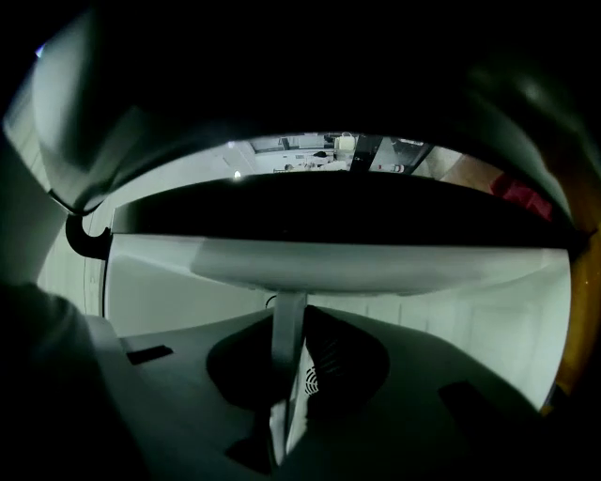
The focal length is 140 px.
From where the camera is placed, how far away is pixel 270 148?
677.7cm

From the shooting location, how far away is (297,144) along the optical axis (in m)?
6.362

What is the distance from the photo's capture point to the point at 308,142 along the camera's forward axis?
20.307 feet

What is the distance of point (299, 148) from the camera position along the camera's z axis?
259.37 inches

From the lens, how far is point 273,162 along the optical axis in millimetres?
7262
